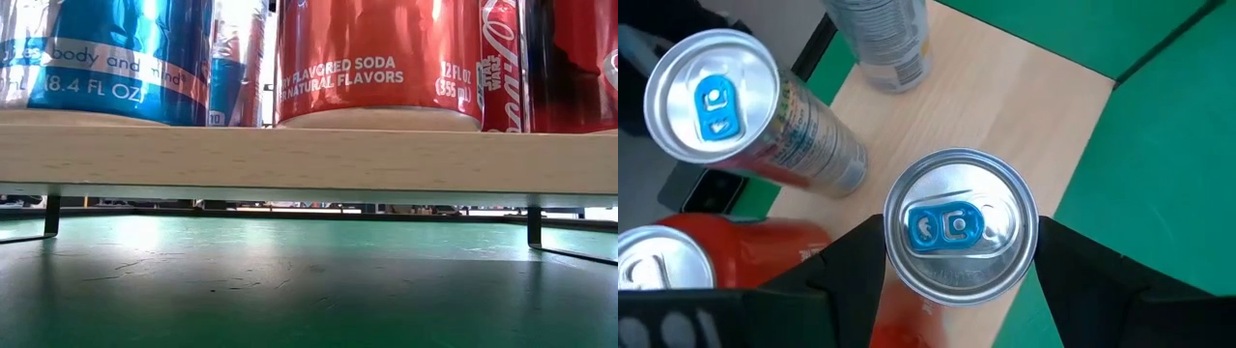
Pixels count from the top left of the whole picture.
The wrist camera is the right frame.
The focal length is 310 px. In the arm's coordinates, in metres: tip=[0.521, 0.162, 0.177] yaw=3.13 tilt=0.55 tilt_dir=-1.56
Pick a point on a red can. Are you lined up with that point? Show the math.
Red can: pixel (676, 255)
Where the gripper would land: (958, 228)
Gap right in the image ≈ -0.104 m
Gap up in the image ≈ -0.010 m
Image right, in the arm's axes = (cos(yaw), sin(yaw)) = (cos(3.13), sin(3.13)) = (-1.000, 0.012)
Image up, in the arm's axes = (-sin(yaw), cos(yaw)) = (-0.012, -1.000)
Move = gap right × image right + gap up × image up = -0.104 × (-1.000, 0.012) + (-0.010) × (-0.012, -1.000) = (0.104, 0.009) m
Target = tip + move = (0.521, 0.162) + (0.104, 0.009) = (0.625, 0.171) m
Length of the move = √(0.104² + 0.009²) = 0.104 m
Lined up (within 0.02 m)? 0.104 ≥ 0.02, so no
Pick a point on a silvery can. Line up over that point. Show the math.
Silvery can: pixel (884, 39)
Where the gripper would land: (958, 228)
Gap right in the image ≈ -0.037 m
Gap up in the image ≈ 0.110 m
Image right, in the arm's axes = (cos(yaw), sin(yaw)) = (cos(3.13), sin(3.13)) = (-1.000, 0.012)
Image up, in the arm's axes = (-sin(yaw), cos(yaw)) = (-0.012, -1.000)
Move = gap right × image right + gap up × image up = -0.037 × (-1.000, 0.012) + 0.110 × (-0.012, -1.000) = (0.036, -0.110) m
Target = tip + move = (0.521, 0.162) + (0.036, -0.110) = (0.557, 0.052) m
Length of the move = √(0.036² + (-0.110)²) = 0.116 m
Lined up before the move (within 0.02 m)? 0.116 ≥ 0.02, so no
